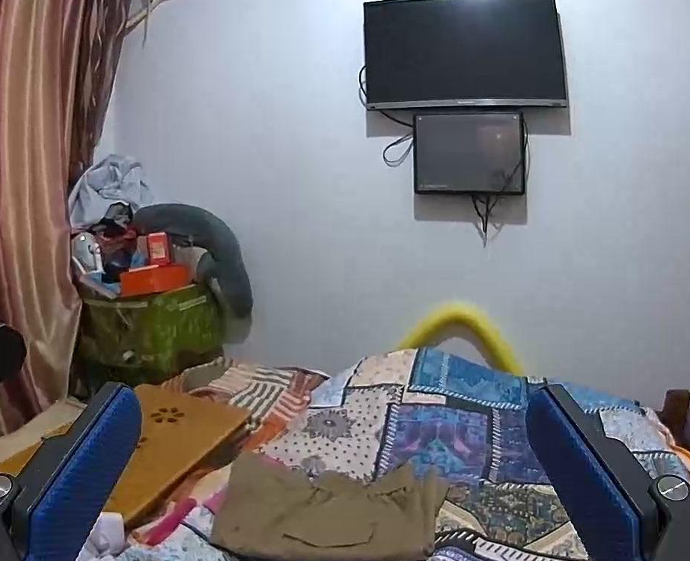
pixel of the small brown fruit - no small brown fruit visible
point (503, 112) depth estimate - 4.8 feet
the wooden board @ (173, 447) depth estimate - 2.7 feet
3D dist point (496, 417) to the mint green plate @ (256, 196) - no mint green plate visible
